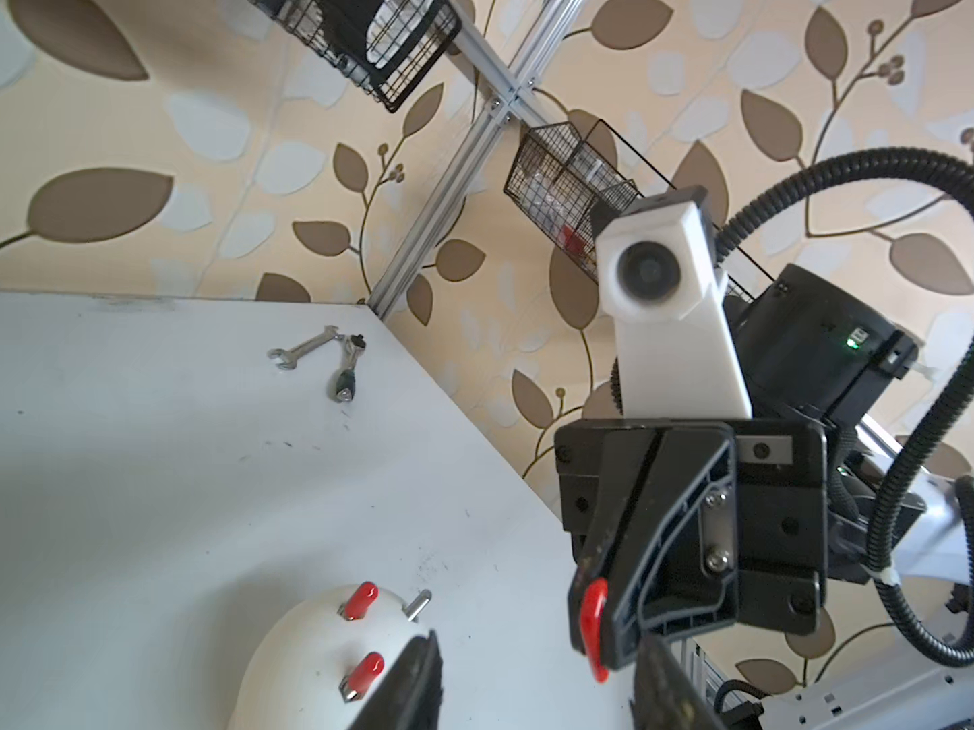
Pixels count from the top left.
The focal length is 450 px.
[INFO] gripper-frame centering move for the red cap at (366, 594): 10.2 cm left, 12.7 cm down
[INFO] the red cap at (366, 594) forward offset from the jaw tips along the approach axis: 12.8 cm
